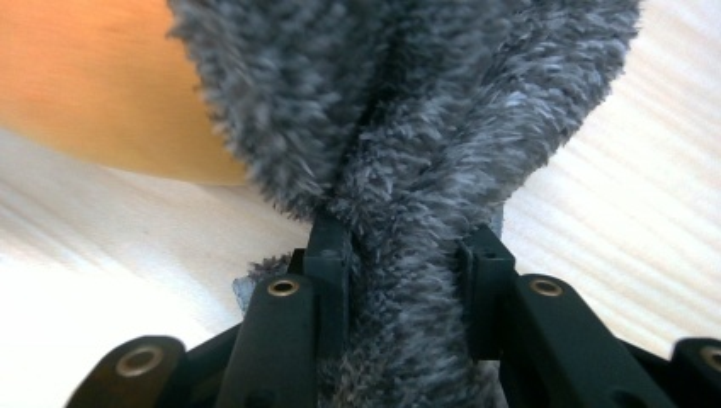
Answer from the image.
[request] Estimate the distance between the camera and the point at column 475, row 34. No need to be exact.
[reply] ~0.07 m
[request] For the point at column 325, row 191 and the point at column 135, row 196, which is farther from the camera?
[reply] the point at column 135, row 196
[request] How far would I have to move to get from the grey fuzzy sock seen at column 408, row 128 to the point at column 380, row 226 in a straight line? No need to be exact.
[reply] ~0.02 m
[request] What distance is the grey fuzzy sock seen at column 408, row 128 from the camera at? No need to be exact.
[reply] ~0.08 m
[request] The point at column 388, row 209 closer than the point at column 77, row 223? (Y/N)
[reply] Y
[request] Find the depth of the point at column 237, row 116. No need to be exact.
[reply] ~0.07 m
